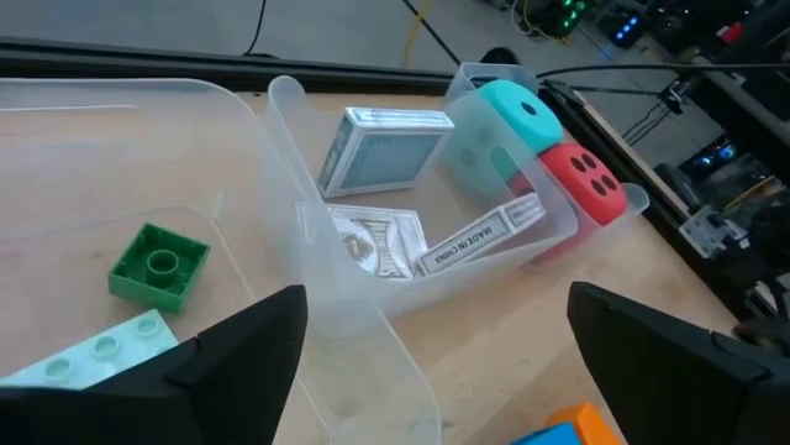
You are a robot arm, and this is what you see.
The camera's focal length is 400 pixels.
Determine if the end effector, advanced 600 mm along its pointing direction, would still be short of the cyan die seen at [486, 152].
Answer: no
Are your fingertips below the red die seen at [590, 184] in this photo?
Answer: yes
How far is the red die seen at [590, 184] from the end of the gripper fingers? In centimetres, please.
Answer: 26.1 cm
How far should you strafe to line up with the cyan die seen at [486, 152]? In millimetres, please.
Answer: right by 64 mm
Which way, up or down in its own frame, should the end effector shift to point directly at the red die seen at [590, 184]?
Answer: down
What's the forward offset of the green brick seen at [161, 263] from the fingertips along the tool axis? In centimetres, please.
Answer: 7.7 cm
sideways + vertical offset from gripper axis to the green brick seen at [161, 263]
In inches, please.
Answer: left by 4.9 in and down by 1.0 in
